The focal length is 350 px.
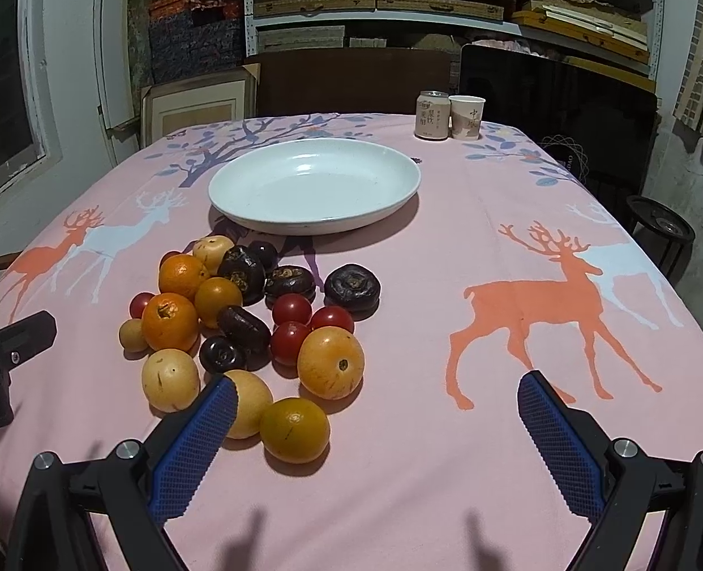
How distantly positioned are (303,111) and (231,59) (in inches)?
19.32

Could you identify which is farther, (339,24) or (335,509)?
(339,24)

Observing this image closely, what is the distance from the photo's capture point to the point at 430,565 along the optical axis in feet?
0.426

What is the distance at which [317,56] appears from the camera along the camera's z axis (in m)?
1.256

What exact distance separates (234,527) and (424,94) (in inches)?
26.89

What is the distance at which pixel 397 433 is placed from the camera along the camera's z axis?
19.4 cm

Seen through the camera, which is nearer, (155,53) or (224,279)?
(224,279)

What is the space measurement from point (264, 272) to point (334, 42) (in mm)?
1424

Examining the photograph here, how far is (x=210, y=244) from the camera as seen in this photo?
0.300 metres

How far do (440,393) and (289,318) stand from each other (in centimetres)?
11.6

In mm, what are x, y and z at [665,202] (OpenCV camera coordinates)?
(1492, -396, 1124)

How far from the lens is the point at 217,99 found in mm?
1339

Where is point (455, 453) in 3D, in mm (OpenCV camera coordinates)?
(59, 98, 180)

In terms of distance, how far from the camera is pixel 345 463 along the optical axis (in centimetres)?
18.0

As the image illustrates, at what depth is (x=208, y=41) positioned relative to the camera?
1.292 metres

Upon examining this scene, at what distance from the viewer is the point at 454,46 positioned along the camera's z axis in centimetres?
122.2

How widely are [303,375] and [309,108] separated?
145.2 cm

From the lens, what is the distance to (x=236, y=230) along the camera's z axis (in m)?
0.372

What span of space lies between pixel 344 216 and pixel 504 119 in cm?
126.8

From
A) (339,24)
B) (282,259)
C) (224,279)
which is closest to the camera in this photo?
(224,279)

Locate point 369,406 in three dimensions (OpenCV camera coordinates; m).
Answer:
(0.011, 0.076, 0.210)

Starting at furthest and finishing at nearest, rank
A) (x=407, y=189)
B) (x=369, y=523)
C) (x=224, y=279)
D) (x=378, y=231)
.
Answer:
(x=407, y=189), (x=378, y=231), (x=224, y=279), (x=369, y=523)
